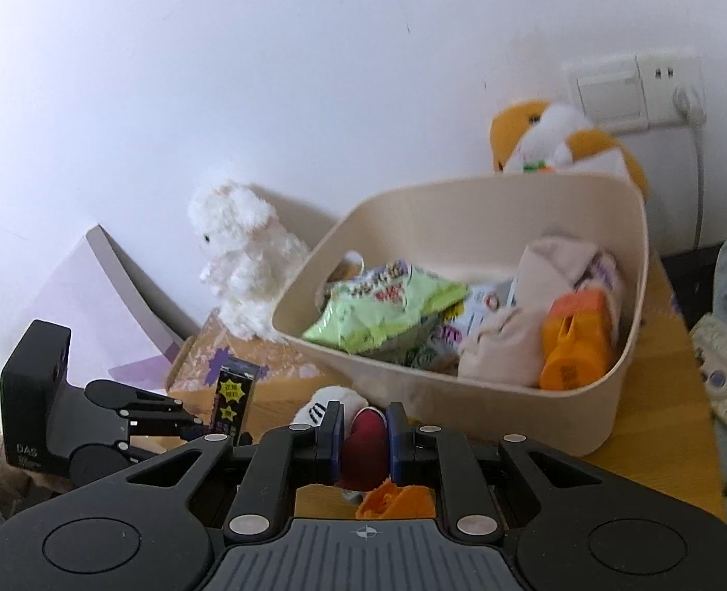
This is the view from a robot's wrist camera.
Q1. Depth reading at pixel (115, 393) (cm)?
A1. 25.9 cm.

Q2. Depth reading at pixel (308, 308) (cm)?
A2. 38.1 cm.

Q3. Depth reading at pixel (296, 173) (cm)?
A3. 48.6 cm.

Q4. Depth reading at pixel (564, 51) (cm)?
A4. 29.7 cm.

